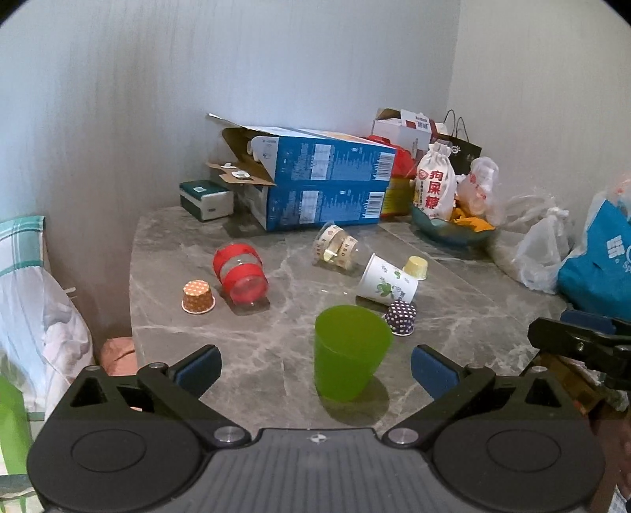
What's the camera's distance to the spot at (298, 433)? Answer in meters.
~0.061 meters
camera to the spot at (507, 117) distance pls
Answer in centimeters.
~75.8 centimeters
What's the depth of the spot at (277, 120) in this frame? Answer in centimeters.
~70.5 centimeters
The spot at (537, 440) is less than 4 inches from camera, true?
yes
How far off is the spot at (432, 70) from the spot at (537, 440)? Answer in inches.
~47.3 inches
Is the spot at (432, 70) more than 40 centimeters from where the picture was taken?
yes
